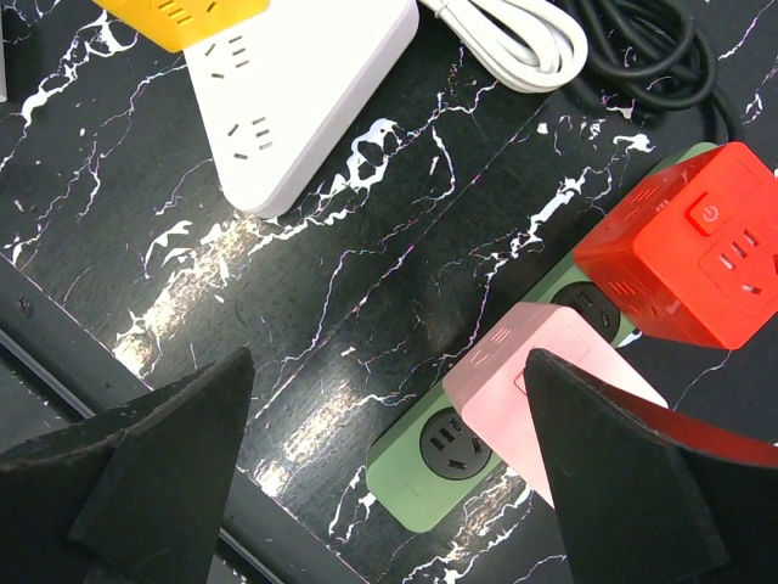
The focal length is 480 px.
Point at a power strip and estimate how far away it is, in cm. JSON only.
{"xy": [285, 79], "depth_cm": 22.7}
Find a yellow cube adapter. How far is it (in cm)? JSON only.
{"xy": [176, 24], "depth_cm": 21.6}
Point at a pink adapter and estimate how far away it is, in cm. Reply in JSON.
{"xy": [484, 388], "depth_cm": 17.7}
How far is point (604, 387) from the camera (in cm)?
10.8
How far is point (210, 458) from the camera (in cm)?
11.5
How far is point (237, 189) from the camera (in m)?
0.234
